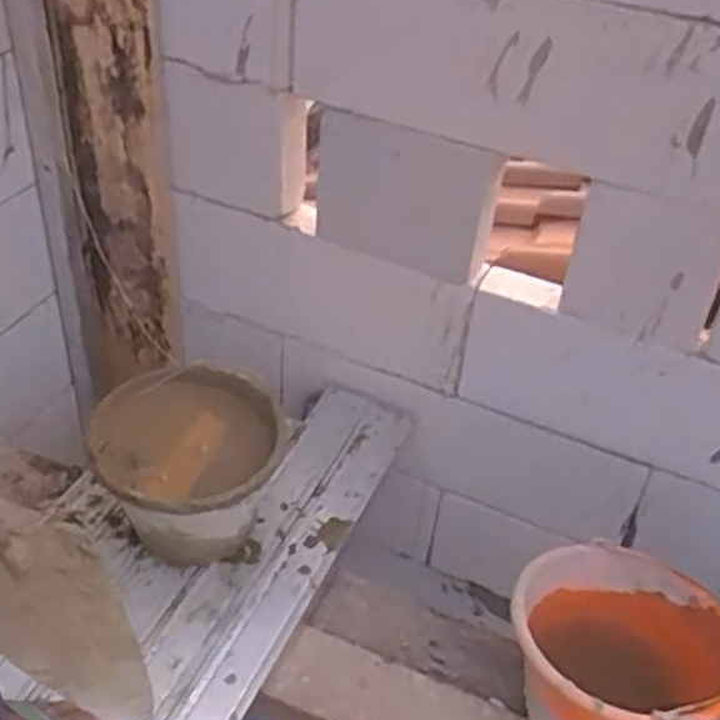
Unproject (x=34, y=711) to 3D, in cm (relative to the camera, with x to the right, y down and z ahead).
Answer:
(-34.5, 37.3, 95.6)

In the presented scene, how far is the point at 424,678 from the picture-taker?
3.533 ft

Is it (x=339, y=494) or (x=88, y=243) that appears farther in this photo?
(x=88, y=243)

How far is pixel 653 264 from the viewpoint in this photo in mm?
1128

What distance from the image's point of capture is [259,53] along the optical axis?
3.945 ft

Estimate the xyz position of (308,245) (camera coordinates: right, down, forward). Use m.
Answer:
(-0.076, -0.168, 1.340)

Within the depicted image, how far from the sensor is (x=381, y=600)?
3.927 feet

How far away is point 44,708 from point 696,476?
33.86 inches

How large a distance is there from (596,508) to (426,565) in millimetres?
353

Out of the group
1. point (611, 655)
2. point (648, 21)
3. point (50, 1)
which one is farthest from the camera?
point (50, 1)

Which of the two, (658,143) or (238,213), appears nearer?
(658,143)

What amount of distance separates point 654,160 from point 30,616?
83.8 cm

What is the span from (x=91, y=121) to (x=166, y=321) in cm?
34.3

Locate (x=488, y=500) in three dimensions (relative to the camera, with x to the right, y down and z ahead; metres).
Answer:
(0.202, 0.222, 1.439)

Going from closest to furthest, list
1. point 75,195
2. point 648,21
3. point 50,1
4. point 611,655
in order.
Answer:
point 648,21
point 611,655
point 50,1
point 75,195

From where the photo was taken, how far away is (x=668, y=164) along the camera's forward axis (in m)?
1.062

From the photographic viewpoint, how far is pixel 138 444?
112.1 cm

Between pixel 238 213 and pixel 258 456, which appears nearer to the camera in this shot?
pixel 258 456

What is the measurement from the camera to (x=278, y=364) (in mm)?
1451

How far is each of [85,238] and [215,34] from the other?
40.6 centimetres

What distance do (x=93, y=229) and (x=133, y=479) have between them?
20.90 inches

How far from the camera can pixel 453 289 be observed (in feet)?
4.162

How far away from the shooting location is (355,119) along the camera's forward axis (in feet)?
3.952
